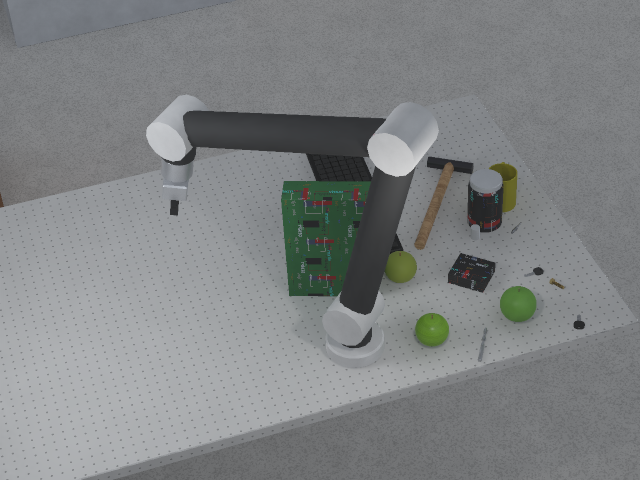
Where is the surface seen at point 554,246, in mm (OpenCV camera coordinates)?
(533, 15, 3287)

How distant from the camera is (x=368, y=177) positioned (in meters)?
3.478

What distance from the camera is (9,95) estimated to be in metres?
5.018

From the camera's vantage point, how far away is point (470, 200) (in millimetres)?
3290

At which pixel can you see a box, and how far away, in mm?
(471, 272), 3193 mm

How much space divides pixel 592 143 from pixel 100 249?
193.5 centimetres

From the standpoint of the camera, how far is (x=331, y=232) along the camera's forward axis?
3.072m

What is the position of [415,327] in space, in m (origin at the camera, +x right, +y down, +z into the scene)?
(0.202, 0.185, 3.056)

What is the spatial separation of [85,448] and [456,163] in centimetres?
116.0

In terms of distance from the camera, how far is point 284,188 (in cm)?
304.9

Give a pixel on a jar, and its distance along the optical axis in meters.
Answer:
(485, 200), 3.262 meters

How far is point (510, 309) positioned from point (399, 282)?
26.8 centimetres

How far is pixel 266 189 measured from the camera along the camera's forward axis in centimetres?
348.9

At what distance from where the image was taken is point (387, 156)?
261.0 cm

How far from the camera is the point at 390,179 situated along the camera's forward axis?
104.95 inches

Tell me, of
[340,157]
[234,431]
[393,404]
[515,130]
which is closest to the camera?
[234,431]

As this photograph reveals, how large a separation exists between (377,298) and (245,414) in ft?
1.186

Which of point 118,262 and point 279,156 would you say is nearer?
point 118,262

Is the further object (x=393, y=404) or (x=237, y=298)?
(x=393, y=404)
